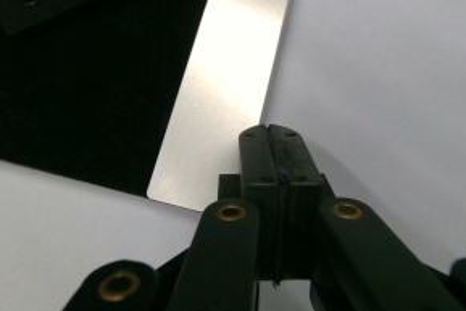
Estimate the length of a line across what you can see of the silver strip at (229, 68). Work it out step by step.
Actual span ~ 3.0 cm
Endpoints: (191, 57), (268, 81)
Span in the image = sqrt((268 - 191)**2 + (81 - 57)**2) = 81 px
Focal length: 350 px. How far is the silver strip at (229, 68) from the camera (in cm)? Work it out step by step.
Distance = focal length * actual span / span in the image = 350 * 3.0 / 81 = 13.0 cm
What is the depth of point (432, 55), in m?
0.127
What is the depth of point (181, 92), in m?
0.126
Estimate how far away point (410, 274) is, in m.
0.053
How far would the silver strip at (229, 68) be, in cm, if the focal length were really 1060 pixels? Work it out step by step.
Distance = focal length * actual span / span in the image = 1060 * 3.0 / 81 = 39.3 cm
